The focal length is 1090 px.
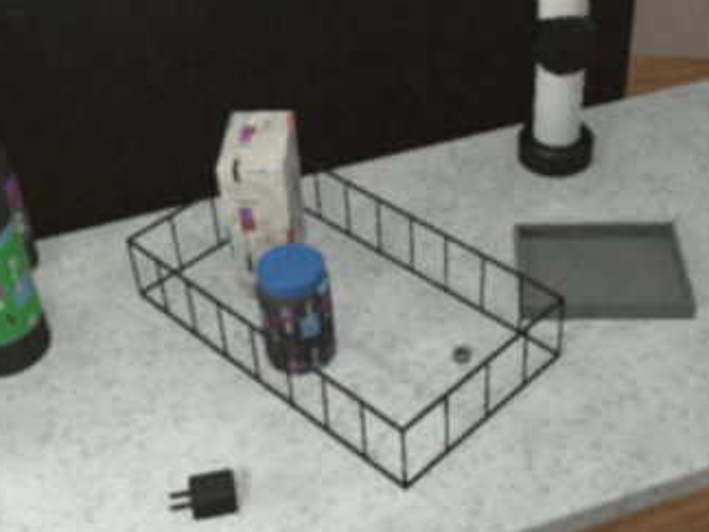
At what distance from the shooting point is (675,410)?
96.8cm

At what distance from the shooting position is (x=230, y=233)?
1068 mm

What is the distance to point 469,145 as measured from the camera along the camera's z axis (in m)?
1.315

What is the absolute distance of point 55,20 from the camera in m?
1.287

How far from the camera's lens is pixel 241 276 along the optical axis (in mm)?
1104

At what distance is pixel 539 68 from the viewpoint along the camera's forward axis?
3.933 ft

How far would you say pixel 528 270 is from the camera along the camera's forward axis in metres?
1.124

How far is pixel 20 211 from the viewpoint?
3.733 ft

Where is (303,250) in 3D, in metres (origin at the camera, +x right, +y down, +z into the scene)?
(-0.047, -0.014, 0.994)

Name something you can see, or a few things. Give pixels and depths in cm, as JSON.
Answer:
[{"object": "jar", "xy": [296, 307], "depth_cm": 96.9}, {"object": "tray", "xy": [605, 270], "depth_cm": 111.7}]
